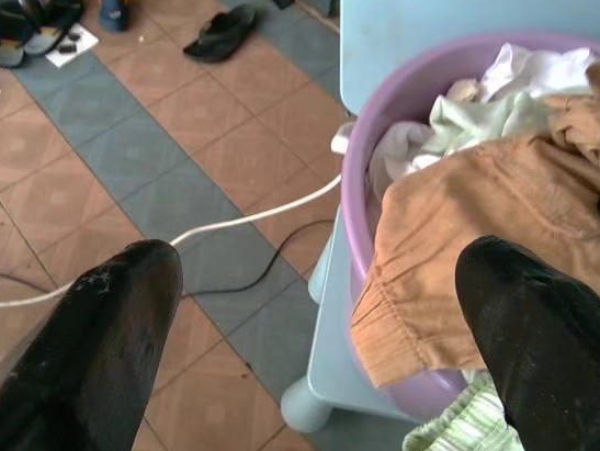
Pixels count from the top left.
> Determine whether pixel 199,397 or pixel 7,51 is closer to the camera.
pixel 199,397
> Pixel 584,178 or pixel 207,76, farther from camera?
pixel 207,76
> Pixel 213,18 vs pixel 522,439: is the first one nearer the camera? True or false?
false
